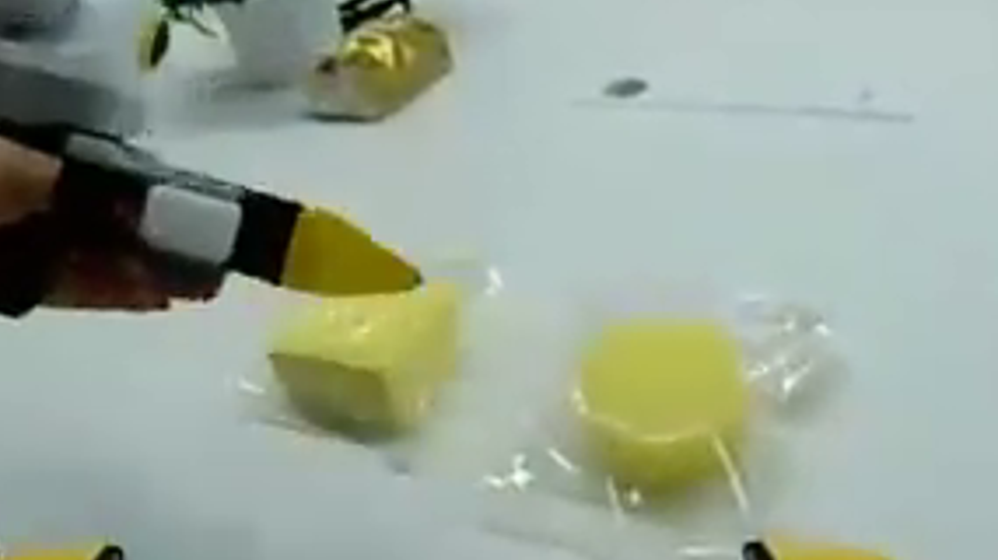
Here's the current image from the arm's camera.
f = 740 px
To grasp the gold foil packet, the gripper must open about 9.0 cm.
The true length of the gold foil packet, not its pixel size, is 15.2 cm.
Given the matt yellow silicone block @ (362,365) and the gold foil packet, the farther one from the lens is the gold foil packet.
